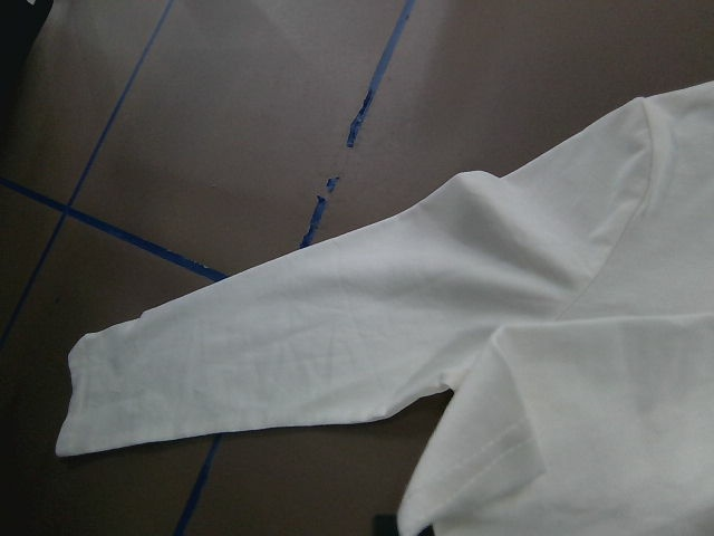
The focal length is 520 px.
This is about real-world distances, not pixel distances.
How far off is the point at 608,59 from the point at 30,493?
0.634 m

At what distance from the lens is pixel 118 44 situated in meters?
0.733

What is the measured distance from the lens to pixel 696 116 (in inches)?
11.72

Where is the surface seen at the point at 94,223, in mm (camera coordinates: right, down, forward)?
(-313, -50, 612)

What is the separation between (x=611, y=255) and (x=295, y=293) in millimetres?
230

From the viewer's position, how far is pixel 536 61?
1.200ft

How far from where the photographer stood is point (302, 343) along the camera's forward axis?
0.392 m

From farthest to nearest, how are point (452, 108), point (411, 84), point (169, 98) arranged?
point (169, 98)
point (411, 84)
point (452, 108)

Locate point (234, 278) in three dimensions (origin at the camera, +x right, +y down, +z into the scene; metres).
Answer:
(-0.109, 0.011, 0.454)

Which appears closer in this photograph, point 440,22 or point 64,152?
point 440,22

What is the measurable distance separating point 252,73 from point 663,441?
0.484 meters

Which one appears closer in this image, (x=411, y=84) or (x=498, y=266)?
(x=498, y=266)

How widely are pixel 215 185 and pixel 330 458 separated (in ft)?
0.959

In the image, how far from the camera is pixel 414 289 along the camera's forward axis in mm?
357

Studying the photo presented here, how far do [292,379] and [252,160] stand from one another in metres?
0.222

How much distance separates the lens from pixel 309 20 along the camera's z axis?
519mm

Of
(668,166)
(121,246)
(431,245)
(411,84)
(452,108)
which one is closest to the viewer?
(668,166)

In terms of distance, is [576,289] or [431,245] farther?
[431,245]

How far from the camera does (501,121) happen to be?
0.366 metres

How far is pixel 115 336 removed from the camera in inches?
20.28

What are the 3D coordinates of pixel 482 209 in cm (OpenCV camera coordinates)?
(8.3, -3.8, 34.4)

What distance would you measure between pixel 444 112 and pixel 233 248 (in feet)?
0.719

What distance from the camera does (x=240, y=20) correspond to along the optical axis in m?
0.586
